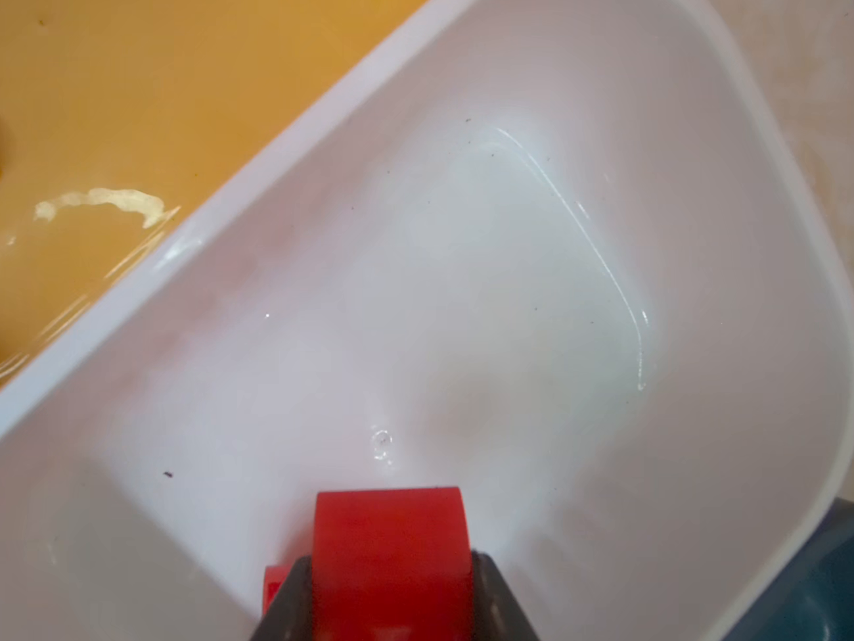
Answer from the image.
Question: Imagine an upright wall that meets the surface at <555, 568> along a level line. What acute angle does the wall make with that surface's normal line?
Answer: 84 degrees.

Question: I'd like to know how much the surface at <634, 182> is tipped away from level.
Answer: 88 degrees.

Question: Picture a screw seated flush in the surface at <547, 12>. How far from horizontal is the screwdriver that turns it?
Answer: 1 degree.

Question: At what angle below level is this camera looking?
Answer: 72 degrees.

